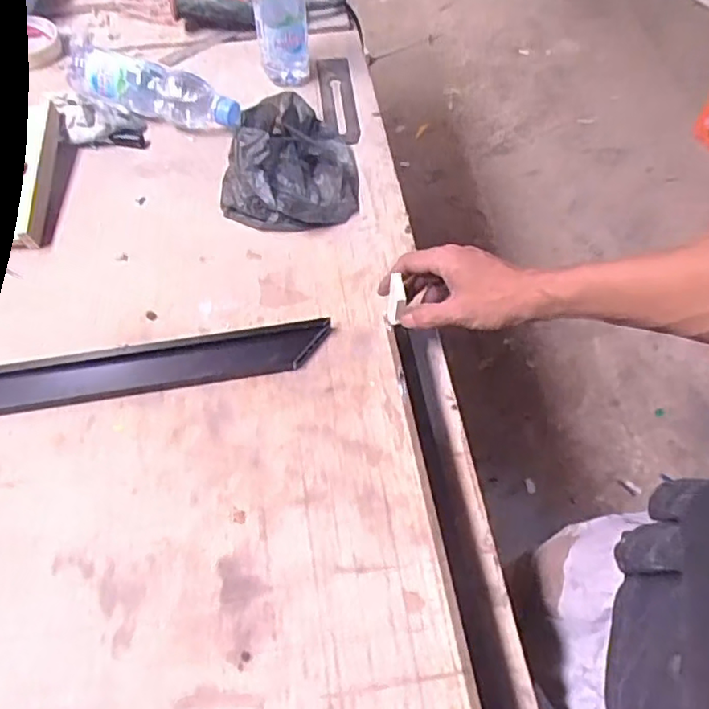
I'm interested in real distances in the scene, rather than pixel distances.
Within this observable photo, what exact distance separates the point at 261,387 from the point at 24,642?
28.9 centimetres

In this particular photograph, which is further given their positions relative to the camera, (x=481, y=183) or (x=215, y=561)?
(x=481, y=183)

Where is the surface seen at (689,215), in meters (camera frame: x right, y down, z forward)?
(1.000, -0.414, 1.843)

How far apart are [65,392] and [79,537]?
0.471ft

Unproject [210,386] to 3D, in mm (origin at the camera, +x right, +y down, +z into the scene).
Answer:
(-144, 32, 615)

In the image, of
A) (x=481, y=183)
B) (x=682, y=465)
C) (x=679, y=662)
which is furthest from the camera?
(x=481, y=183)

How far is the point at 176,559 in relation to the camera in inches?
20.81

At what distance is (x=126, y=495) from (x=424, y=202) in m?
1.633

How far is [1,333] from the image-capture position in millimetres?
627

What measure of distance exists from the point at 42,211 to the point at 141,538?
413 millimetres

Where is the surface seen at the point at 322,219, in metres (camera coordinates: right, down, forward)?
(-0.036, -0.154, 0.704)

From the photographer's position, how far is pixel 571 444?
1.461 meters

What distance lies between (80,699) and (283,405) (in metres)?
0.290

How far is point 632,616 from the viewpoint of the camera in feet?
1.496

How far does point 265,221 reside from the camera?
71.4 cm

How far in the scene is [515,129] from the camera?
6.646 feet

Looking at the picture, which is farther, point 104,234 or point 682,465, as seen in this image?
point 682,465

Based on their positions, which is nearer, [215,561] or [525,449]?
[215,561]

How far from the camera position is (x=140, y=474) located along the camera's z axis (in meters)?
0.569

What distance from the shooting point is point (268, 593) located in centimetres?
51.7

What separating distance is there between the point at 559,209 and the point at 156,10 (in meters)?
1.301

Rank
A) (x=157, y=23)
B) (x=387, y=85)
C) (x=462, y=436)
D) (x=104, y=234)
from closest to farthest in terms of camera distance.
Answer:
1. (x=462, y=436)
2. (x=104, y=234)
3. (x=157, y=23)
4. (x=387, y=85)

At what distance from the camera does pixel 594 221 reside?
72.46 inches
